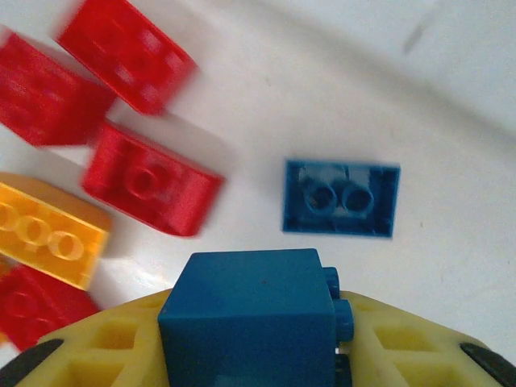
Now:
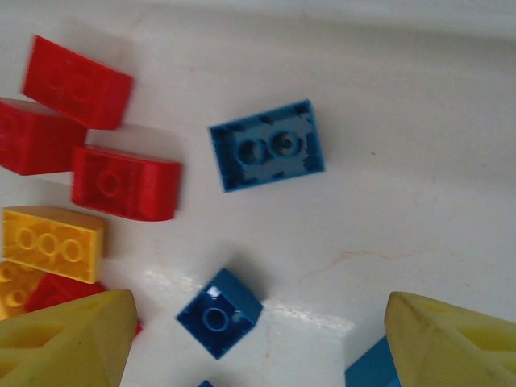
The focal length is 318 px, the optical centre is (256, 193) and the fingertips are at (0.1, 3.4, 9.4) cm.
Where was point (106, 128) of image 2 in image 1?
[149, 113]
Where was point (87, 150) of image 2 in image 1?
[124, 136]
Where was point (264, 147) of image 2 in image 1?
[336, 197]
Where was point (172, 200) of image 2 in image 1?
[204, 217]
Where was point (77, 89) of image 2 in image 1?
[132, 59]
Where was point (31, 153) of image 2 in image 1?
[58, 123]
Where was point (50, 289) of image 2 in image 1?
[19, 282]
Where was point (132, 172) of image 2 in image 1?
[174, 178]
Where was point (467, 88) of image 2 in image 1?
out of view
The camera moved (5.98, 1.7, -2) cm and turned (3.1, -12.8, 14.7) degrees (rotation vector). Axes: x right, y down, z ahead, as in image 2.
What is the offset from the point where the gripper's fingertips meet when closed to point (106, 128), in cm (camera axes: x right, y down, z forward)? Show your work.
Match in image 1: (149, 113)
Lens distortion: small
Without the rotation = (149, 113) rotated by (-3.1, 12.8, -14.7) degrees = (210, 154)
Parallax in x = 210 − 106 = 104 px
Pixels from centre = 210 − 256 = -46 px
Depth = (focal length × move right − pixels from centre × move ahead) / parallax = (318 × 5.98 − (-46) × (-2)) / 104 = (1901.64 − 92) / 104 = 1809.64 / 104 = 17.4 cm
Right of the camera = (x − centre x) × depth / focal length = (106 − 256) × 17.4 / 318 = -8.2 cm
Down from the camera = (y − centre y) × depth / focal length = (128 − 193) × 17.4 / 318 = -3.6 cm
From the fingertips = (right, down, depth) − fingertips = (-8.2, -3.6, 17.4) − (0.1, 3.4, 9.4) = (-8.3, -7.0, 8.0) cm
Would the fingertips close on that exact spot? no
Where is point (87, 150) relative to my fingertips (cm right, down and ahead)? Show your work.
Match in image 1: (124, 136)
Lens distortion: small
Without the rotation = (124, 136) rotated by (-3.1, 12.8, -14.7) degrees = (194, 181)
Parallax in x = 194 − 87 = 107 px
Pixels from centre = 194 − 256 = -62 px
Depth = (focal length × move right − pixels from centre × move ahead) / parallax = (318 × 5.98 − (-62) × (-2)) / 107 = (1901.64 − 124) / 107 = 1777.64 / 107 = 16.6 cm
Right of the camera = (x − centre x) × depth / focal length = (87 − 256) × 16.6 / 318 = -8.8 cm
Down from the camera = (y − centre y) × depth / focal length = (150 − 193) × 16.6 / 318 = -2.2 cm
From the fingertips = (right, down, depth) − fingertips = (-8.8, -2.2, 16.6) − (0.1, 3.4, 9.4) = (-8.9, -5.6, 7.2) cm
Would the fingertips close on that exact spot? no
